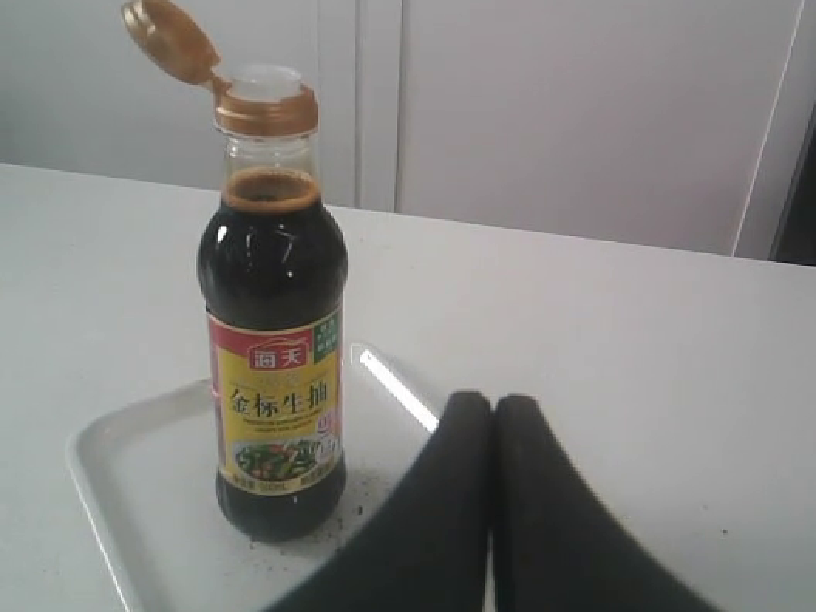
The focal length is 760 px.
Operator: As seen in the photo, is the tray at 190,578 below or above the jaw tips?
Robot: below
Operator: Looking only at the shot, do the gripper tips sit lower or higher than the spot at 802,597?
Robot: higher
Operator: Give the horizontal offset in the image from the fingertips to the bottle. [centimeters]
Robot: left 9.1
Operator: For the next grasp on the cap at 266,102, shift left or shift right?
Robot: left
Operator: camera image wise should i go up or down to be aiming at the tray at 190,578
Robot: down
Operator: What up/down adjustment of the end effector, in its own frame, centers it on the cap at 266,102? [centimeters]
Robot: up 1.9
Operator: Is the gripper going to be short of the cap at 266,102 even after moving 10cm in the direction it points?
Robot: yes
